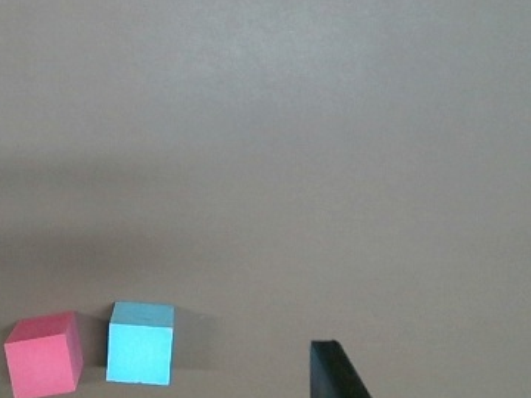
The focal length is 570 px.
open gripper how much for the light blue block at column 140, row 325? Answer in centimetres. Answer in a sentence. Edge to edge, the light blue block at column 140, row 325 spans 5.9 centimetres.
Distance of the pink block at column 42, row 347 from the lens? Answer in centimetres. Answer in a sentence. The distance from the camera to the pink block at column 42, row 347 is 54.4 centimetres.
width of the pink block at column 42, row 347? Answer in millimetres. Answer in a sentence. The estimated width of the pink block at column 42, row 347 is 68 millimetres.
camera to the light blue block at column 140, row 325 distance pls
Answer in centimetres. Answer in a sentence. The estimated depth of the light blue block at column 140, row 325 from the camera is 55.2 centimetres.
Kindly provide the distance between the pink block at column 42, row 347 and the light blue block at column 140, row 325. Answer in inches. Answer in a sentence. Measured in 3D, the distance from the pink block at column 42, row 347 to the light blue block at column 140, row 325 is 3.8 inches.
